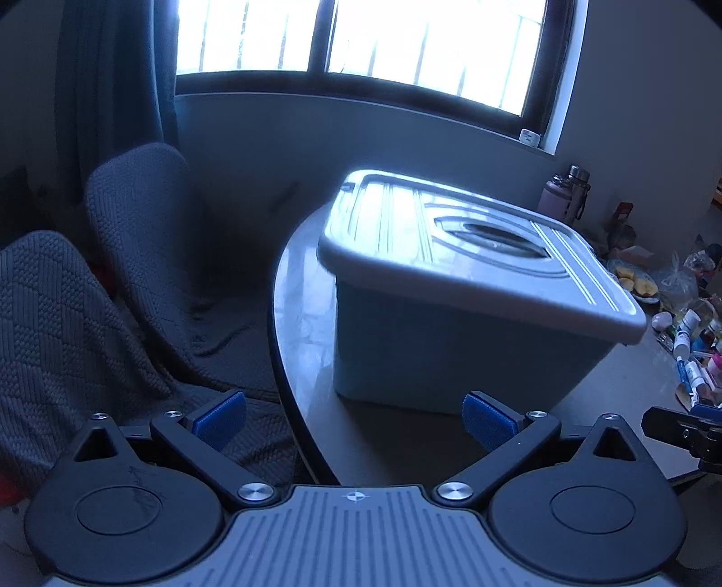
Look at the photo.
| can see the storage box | Yes |
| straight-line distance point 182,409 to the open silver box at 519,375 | Not in the image |
